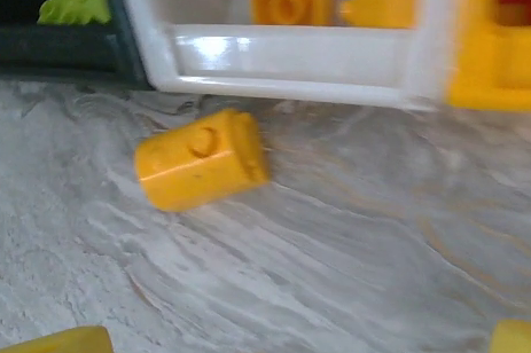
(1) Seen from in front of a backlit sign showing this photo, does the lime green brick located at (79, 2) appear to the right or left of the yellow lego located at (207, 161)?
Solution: left
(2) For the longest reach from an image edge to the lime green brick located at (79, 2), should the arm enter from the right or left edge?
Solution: right
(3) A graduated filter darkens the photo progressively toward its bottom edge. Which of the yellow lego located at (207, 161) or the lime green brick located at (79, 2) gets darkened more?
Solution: the yellow lego
